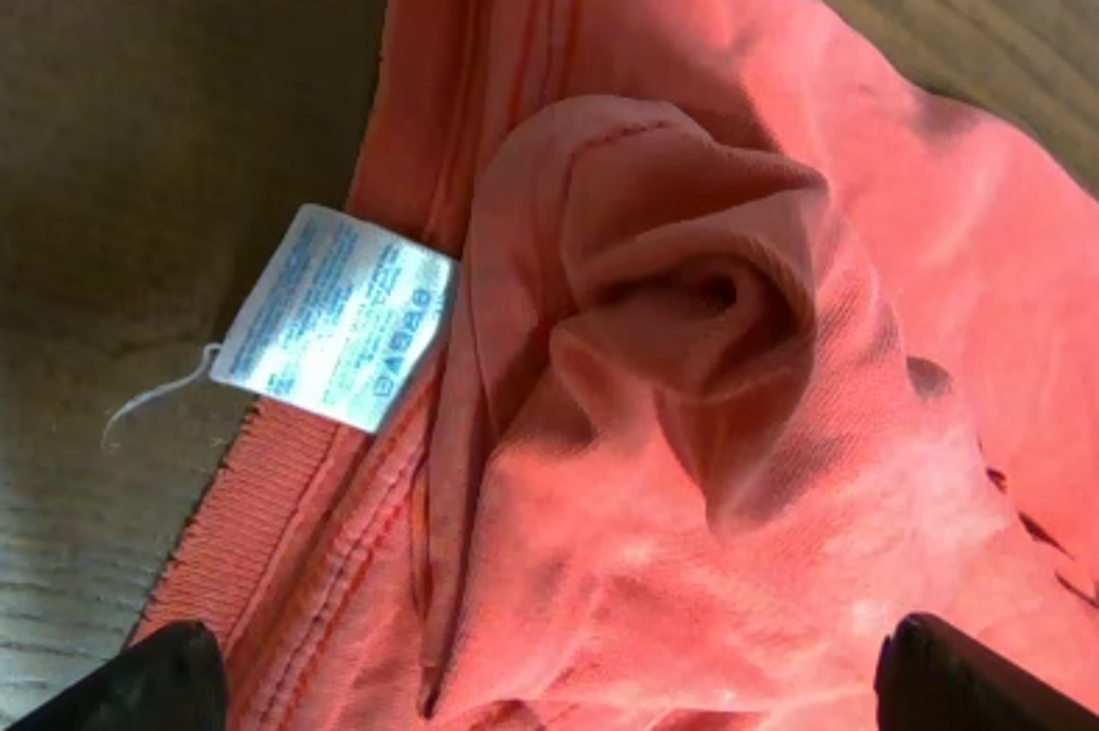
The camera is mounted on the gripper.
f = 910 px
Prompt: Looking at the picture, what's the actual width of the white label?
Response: approx. 1.1 in

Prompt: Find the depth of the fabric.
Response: approx. 5.3 in

